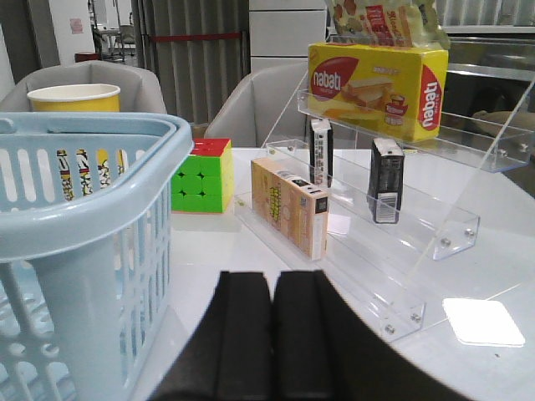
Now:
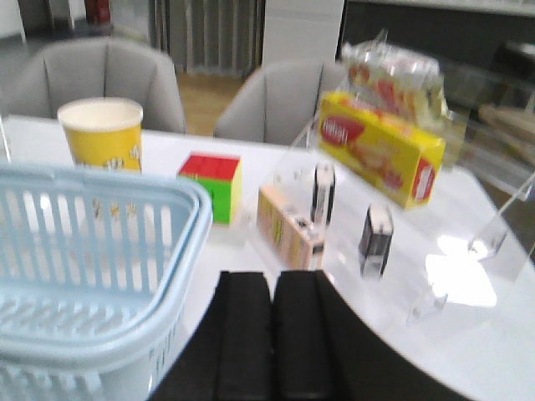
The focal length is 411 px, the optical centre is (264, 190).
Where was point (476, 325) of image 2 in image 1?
[514, 275]
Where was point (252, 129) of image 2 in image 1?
[244, 137]
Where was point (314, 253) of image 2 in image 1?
[317, 206]
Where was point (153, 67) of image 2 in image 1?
[138, 82]
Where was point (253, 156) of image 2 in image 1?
[245, 154]
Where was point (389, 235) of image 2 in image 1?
[399, 160]
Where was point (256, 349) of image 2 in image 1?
on the gripper
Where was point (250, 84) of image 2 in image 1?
[237, 92]
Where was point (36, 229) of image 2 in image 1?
out of view
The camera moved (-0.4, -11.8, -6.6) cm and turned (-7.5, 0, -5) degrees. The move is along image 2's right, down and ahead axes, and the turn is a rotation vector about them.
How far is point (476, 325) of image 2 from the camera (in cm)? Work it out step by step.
Match in image 1: (514, 275)
Lens distortion: small
Without the rotation = (514, 275) rotated by (7.5, 0, 5) degrees = (503, 241)
Disparity in y = 241 - 325 = -84 px
Pixels from centre = 241 - 190 = 51 px
Depth = (focal length × move down - pixels from centre × move ahead) / disparity = (411 × (-11.8) - 51 × (-6.6)) / (-84) = (-4849.8 - (-336.6)) / (-84) = -4513.2 / (-84) = 53.7 cm
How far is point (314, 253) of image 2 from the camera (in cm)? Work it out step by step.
Match in image 1: (317, 206)
Lens distortion: small
Without the rotation = (317, 206) rotated by (7.5, 0, 5) degrees = (318, 157)
Disparity in y = 157 - 253 = -96 px
Pixels from centre = 157 - 190 = -33 px
Depth = (focal length × move down - pixels from centre × move ahead) / disparity = (411 × (-11.8) - (-33) × (-6.6)) / (-96) = (-4849.8 - 217.8) / (-96) = -5067.6 / (-96) = 52.8 cm
